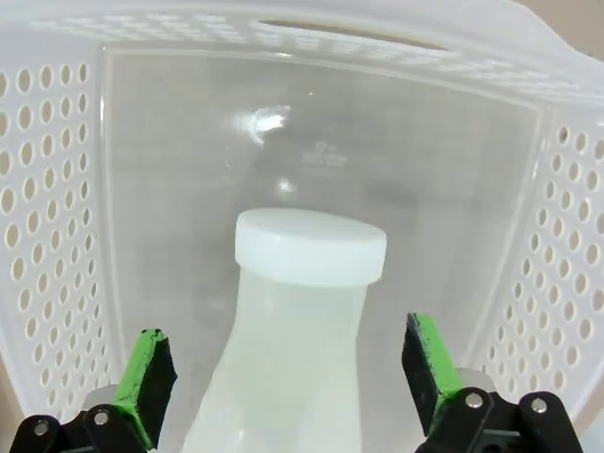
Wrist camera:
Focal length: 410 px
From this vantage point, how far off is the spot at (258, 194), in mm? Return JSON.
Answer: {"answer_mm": 171}
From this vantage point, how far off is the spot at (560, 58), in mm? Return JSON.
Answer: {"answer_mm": 82}
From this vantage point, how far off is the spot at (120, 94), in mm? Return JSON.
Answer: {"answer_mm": 153}
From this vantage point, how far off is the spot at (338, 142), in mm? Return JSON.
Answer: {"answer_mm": 163}
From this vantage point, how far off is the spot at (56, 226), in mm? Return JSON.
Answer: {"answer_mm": 139}
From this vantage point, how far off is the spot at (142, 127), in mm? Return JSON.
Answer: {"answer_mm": 159}
